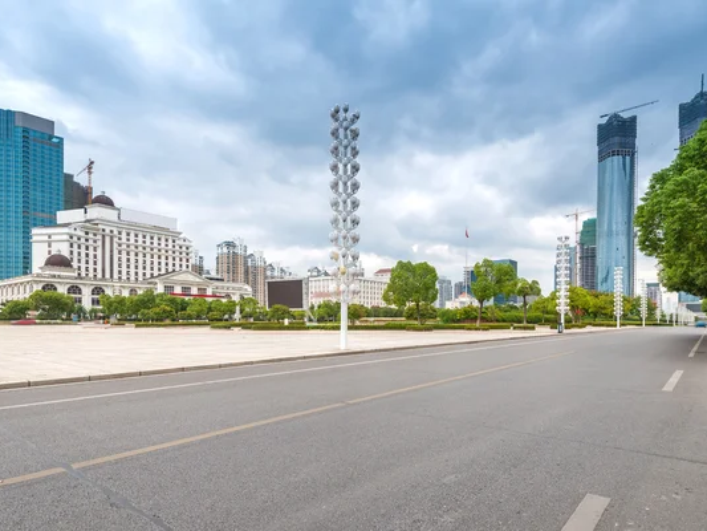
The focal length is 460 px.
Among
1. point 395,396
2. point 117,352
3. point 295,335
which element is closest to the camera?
point 395,396

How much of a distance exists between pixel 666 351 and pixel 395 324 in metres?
26.3

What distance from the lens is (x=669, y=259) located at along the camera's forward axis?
2298cm

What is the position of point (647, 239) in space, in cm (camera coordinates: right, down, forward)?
(1521, -133, 2346)

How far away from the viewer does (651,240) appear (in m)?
23.5

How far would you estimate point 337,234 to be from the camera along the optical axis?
66.9ft

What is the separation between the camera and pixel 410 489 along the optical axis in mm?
4047

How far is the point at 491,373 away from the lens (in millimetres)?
11937

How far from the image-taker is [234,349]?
19.6 metres

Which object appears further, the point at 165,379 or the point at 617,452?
the point at 165,379

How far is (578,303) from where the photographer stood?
7090 cm

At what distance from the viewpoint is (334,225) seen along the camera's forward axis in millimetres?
20558

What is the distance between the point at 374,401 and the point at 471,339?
68.6ft

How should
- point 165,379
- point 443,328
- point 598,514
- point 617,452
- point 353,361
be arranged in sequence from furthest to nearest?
1. point 443,328
2. point 353,361
3. point 165,379
4. point 617,452
5. point 598,514

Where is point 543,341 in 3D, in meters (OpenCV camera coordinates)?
(11.54, 4.64, 27.77)

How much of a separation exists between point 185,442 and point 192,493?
5.38 feet

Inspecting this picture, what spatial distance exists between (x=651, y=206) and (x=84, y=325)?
237 ft

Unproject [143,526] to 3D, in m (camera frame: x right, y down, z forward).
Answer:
(-1.52, 1.90, 3.40)

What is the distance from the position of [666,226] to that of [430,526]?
18478mm

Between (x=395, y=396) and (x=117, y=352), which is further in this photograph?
(x=117, y=352)

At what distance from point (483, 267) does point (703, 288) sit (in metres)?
21.2

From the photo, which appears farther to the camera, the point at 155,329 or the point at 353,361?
the point at 155,329

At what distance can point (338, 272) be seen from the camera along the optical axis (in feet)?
66.1
